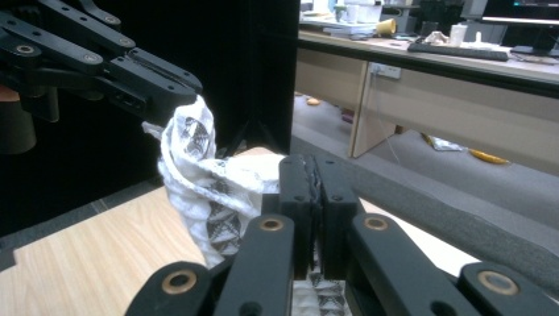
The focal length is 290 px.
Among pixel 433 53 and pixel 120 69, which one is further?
pixel 433 53

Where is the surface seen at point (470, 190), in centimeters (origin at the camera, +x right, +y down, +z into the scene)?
(111.3, 18.2, 164.9)

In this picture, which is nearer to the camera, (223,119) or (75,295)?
(75,295)

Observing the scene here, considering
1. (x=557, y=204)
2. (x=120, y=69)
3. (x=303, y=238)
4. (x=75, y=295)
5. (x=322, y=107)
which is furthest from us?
(x=322, y=107)

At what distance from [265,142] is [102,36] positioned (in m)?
1.598

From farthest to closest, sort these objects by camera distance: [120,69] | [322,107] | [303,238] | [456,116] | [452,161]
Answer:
[322,107] > [452,161] > [456,116] > [120,69] > [303,238]

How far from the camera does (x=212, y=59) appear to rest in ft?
4.380

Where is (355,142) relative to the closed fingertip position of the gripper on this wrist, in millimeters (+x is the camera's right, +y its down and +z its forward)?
(495, -115, 1763)

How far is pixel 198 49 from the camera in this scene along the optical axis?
4.128 ft

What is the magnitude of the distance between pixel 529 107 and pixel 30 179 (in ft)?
6.300

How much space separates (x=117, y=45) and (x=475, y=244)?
5.197 ft

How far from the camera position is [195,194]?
4.23 inches

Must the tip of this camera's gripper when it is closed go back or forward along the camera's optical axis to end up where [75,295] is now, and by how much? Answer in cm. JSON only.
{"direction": "forward", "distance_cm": 28.7}

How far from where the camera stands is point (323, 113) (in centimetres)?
258.5

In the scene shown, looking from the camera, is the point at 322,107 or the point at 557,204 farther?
the point at 322,107

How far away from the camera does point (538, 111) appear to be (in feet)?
3.950

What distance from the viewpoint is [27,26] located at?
12.2 cm

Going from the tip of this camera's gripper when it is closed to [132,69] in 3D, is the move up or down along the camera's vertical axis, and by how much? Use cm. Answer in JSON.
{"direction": "up", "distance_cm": 4.9}

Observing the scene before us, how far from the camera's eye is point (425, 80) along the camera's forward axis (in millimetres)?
1484

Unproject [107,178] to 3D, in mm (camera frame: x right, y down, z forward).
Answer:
(-653, 74, 1088)

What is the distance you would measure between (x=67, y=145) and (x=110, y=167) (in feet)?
0.537

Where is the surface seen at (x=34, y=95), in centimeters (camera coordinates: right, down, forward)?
(-10.8, -2.8, 12.6)

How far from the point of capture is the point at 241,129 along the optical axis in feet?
5.419

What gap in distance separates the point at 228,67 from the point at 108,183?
758mm

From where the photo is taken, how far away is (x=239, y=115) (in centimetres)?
160.6

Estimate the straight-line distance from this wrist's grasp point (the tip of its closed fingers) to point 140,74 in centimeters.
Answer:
8.6

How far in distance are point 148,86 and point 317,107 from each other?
2.675 meters
